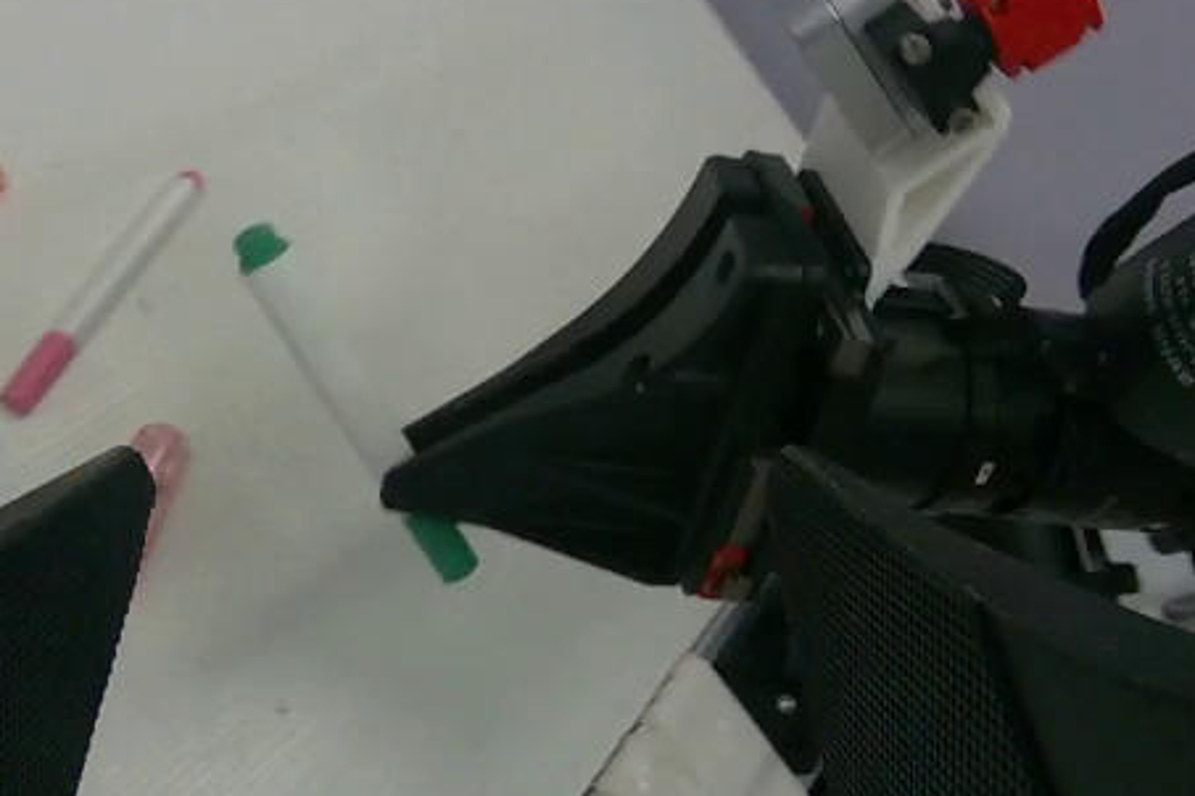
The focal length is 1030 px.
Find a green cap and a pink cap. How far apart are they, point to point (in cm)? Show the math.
Green cap: pixel (259, 246), depth ≈ 28.1 cm
Pink cap: pixel (48, 359), depth ≈ 36.3 cm
Gap in the image plane ≈ 10.0 cm
Depth gap = 36.3 - 28.1 = 8.2 cm
Straight-line distance = √(gap in the image plane² + depth gap²) = √(10.0² + 8.2²) = 12.9 cm
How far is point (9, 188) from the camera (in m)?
0.387
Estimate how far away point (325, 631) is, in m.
0.393
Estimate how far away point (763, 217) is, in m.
0.236
